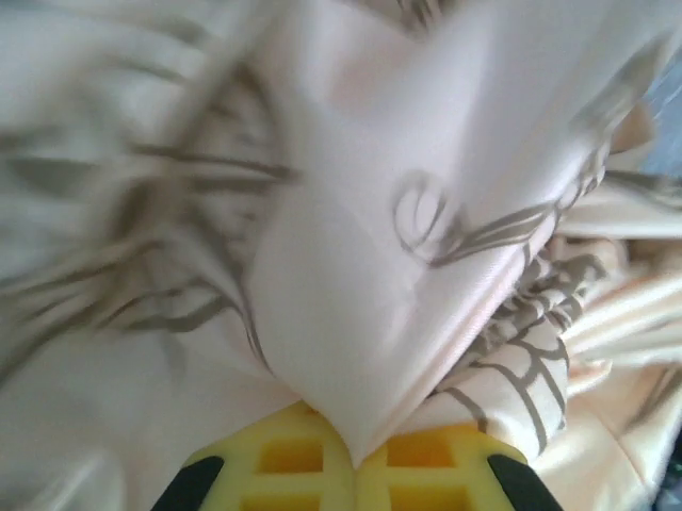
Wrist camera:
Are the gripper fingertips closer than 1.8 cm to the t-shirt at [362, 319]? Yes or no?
No.
